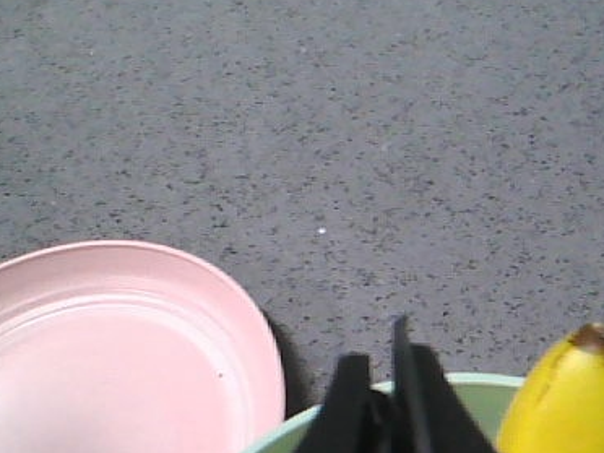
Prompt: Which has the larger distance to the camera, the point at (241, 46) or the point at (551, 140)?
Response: The point at (241, 46), by depth.

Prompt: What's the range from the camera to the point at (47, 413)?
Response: Somewhere near 37.1 cm.

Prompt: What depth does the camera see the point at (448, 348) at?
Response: Somewhere near 36.3 cm.

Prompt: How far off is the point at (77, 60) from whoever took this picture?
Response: It's 55.8 cm away.

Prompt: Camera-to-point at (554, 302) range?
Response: It's 37.0 cm away.

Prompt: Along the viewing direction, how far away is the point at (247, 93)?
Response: Depth: 50.9 cm.

